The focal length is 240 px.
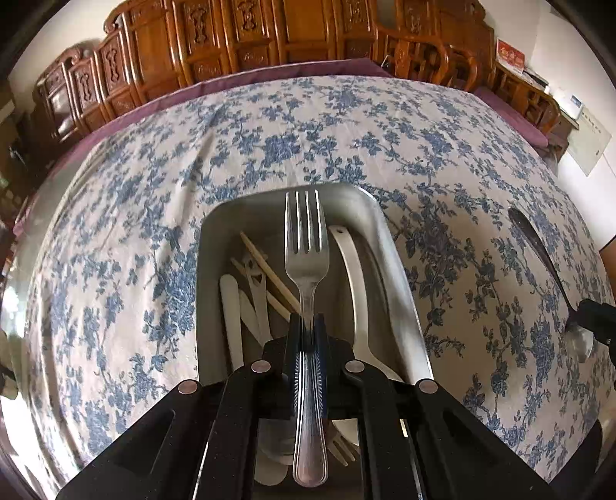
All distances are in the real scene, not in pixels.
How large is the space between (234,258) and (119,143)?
1.465 ft

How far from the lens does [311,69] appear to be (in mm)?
706

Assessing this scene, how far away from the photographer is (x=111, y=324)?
168mm

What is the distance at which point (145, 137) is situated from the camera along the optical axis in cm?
32.9

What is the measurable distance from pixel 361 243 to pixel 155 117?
51.6 cm

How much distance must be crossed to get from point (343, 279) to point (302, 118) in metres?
0.26

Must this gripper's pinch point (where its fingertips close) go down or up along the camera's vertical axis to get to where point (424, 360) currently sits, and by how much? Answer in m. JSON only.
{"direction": "down", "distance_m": 0.018}

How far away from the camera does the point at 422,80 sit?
56.1 cm

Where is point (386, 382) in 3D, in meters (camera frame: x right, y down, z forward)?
(0.027, 0.041, 0.070)

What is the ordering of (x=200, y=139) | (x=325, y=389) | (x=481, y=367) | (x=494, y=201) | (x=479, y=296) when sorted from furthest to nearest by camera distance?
(x=200, y=139) > (x=494, y=201) > (x=479, y=296) > (x=481, y=367) > (x=325, y=389)

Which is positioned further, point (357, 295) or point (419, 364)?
point (357, 295)

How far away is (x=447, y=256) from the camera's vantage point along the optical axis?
0.19m

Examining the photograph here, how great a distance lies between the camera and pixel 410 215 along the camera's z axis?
213 millimetres

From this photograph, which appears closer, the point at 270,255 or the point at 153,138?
the point at 270,255

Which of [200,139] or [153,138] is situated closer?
[200,139]

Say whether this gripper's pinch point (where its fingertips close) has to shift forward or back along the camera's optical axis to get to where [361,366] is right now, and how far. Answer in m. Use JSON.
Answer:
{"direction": "back", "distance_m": 0.052}

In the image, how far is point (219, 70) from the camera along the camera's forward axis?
0.75 metres

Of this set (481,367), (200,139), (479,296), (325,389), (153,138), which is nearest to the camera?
(325,389)

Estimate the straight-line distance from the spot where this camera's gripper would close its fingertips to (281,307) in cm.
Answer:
3.9

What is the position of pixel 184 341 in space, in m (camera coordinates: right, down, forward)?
(-0.098, 0.064, 0.164)

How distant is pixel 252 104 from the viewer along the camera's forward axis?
0.34m

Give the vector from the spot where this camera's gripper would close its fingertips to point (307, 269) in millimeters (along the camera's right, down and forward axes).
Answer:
(0, -30, 14)

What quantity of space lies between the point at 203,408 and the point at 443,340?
0.17m

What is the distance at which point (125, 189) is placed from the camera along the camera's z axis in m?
0.26

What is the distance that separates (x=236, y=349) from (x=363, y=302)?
0.09 m

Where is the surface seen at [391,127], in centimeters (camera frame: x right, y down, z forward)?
(12.2, -19.6, 29.1)

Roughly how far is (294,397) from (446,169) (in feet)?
0.99
